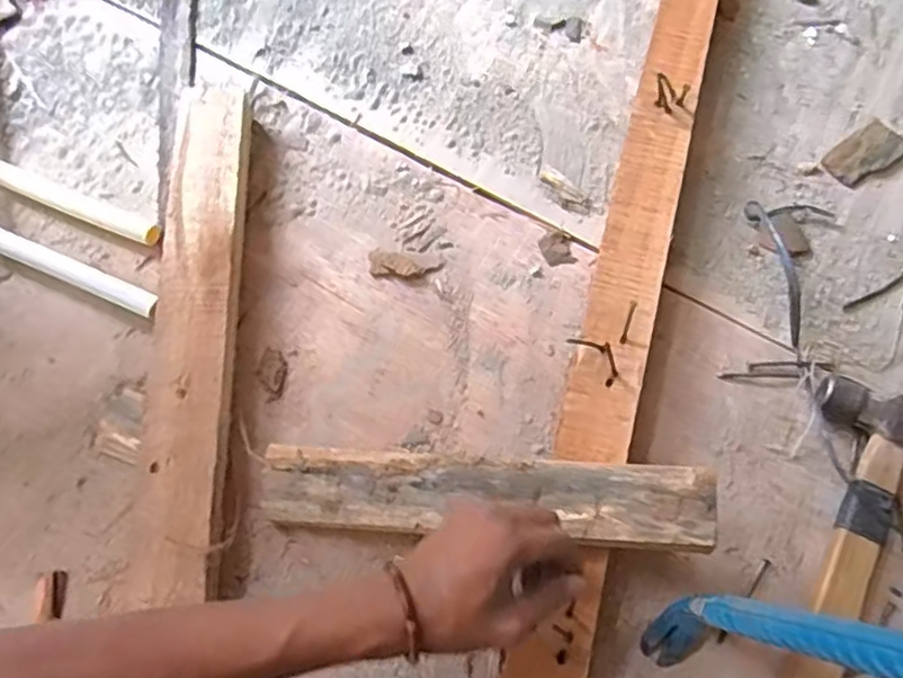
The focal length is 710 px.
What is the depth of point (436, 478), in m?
0.513
